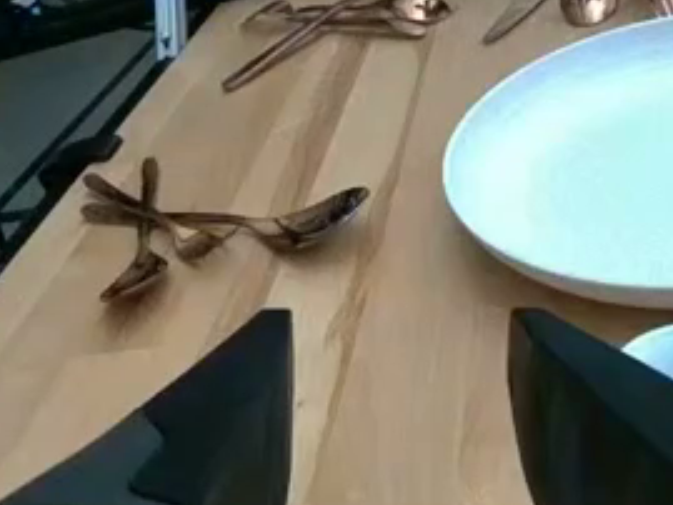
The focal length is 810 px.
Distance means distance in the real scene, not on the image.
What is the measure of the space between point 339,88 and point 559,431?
0.441 metres

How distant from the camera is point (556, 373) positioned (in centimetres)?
8.9

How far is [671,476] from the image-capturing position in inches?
2.65

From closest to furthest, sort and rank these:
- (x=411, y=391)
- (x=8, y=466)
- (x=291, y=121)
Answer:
(x=411, y=391) → (x=8, y=466) → (x=291, y=121)

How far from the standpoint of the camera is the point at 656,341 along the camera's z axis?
210 mm

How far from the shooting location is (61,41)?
0.824 metres

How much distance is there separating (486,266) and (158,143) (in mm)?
284

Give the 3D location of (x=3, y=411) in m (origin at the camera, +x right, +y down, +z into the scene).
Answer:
(-0.147, 0.069, 0.359)

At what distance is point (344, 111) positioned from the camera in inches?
19.00

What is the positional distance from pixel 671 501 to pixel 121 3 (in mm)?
819

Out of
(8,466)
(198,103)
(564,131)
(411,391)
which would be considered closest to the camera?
(411,391)

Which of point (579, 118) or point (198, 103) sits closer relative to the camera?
point (579, 118)

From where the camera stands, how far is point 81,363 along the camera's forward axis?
0.368 metres

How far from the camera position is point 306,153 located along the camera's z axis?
1.488 feet

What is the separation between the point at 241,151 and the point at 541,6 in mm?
216

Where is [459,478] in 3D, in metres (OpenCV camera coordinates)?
(0.038, 0.070, 0.257)

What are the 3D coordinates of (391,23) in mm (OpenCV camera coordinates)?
(39, -162, 562)

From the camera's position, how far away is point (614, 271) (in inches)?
11.73

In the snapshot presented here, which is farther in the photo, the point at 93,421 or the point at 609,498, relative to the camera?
the point at 93,421

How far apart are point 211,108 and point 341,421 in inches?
12.61

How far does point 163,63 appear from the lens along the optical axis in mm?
671

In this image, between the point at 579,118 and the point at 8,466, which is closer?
the point at 8,466

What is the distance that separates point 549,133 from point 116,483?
34.2cm
